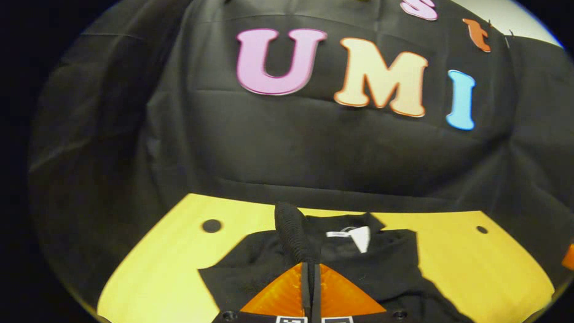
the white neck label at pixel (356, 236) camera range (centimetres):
37
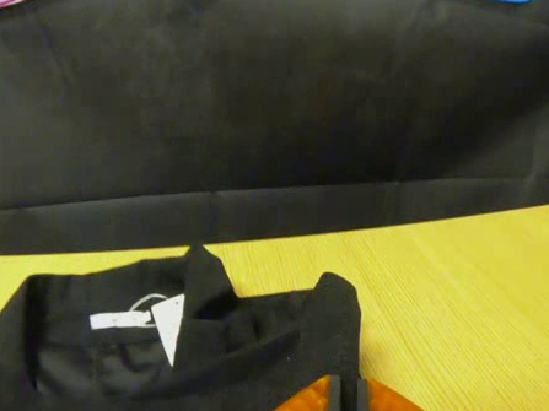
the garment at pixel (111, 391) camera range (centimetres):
23
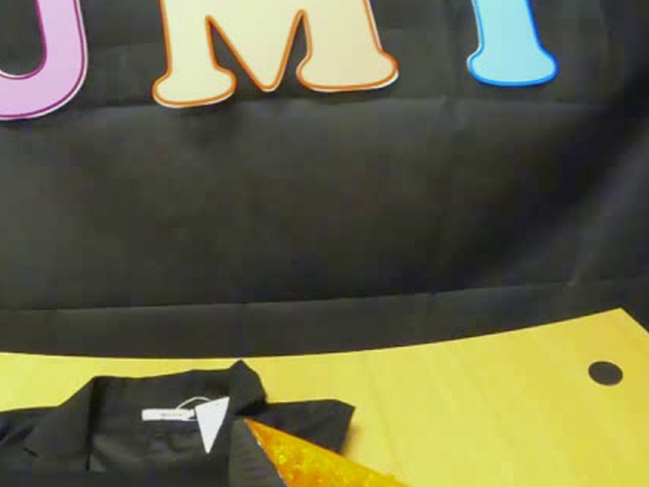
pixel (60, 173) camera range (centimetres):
68
